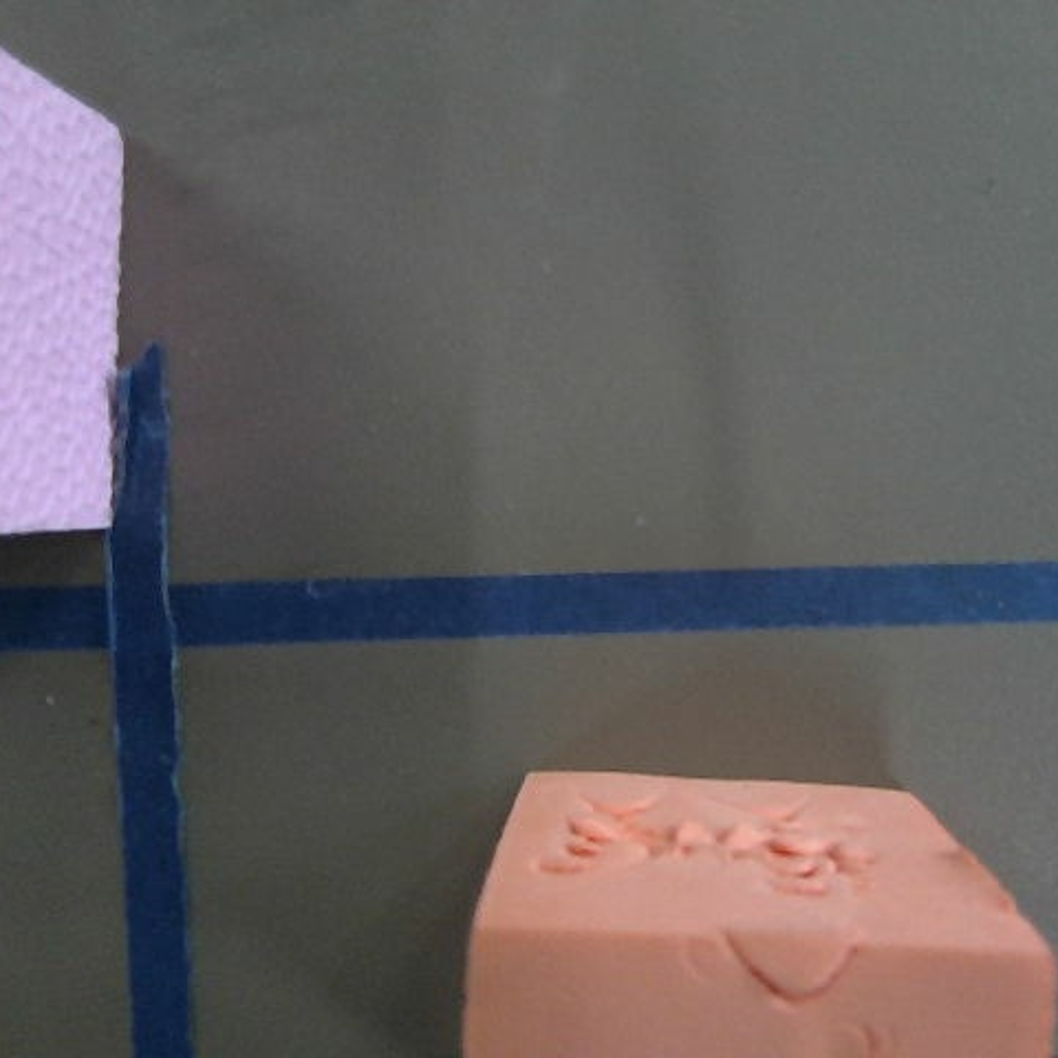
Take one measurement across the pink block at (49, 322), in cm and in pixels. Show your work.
Real size ≈ 5.9 cm
Edges: (49, 84), (49, 530)
Size in pixels = 530 - 84 = 446 px
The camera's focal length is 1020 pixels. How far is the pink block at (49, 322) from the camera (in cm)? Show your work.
Distance from the camera = focal length × real size / size in pixels = 1020 × 5.9 / 446 = 13.5 cm
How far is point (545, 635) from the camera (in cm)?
16.2
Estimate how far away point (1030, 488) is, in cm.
16.6
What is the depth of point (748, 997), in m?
0.105
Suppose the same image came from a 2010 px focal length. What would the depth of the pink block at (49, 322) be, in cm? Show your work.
Distance from the camera = focal length × real size / size in pixels = 2010 × 5.9 / 446 = 26.6 cm
